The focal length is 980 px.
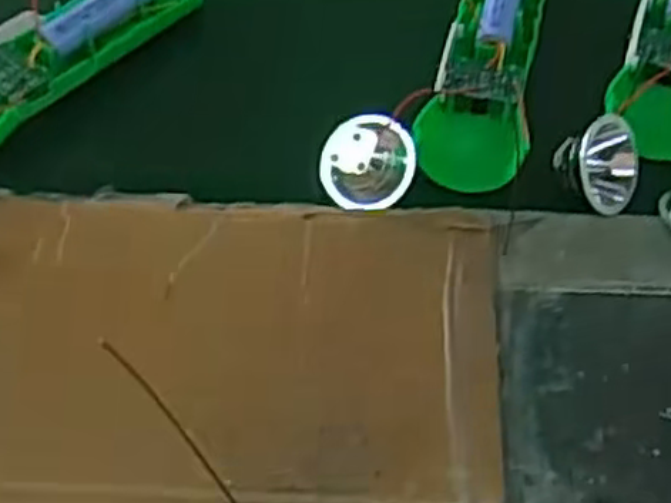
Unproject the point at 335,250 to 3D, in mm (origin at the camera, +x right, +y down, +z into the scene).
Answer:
(0, 0, 412)

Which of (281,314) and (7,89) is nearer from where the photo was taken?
(281,314)

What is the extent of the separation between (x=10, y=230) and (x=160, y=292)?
0.072 meters

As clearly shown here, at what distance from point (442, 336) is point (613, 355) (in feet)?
0.227

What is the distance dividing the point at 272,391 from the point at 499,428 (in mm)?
89

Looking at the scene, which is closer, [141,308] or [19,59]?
[141,308]

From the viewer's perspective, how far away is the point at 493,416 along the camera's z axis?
37.7 centimetres

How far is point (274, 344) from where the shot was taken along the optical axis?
0.395 meters

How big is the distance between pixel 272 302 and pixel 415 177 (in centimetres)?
8.5

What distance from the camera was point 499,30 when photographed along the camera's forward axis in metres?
0.446

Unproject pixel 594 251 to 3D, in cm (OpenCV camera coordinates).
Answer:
(10.9, 0.0, 41.7)

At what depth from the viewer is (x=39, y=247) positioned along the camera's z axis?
413mm

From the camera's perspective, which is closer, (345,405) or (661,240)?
(345,405)

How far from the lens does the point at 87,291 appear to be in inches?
15.90

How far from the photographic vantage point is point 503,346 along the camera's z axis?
394 millimetres

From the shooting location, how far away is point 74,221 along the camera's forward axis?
421 mm

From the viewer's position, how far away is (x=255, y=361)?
0.392 metres

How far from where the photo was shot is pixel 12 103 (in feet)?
1.434

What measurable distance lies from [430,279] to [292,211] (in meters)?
0.067

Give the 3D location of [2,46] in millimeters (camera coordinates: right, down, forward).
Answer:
(-152, -93, 452)

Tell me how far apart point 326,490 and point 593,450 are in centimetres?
10.4
